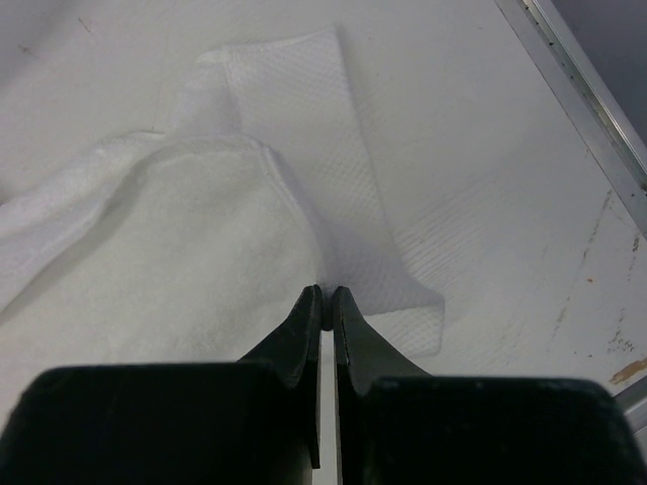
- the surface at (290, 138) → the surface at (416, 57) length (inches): 3.8
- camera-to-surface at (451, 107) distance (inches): 10.2
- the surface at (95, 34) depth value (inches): 10.0
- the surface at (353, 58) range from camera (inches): 10.1
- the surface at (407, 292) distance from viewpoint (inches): 10.8
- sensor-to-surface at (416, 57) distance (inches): 10.1
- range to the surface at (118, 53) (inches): 10.0
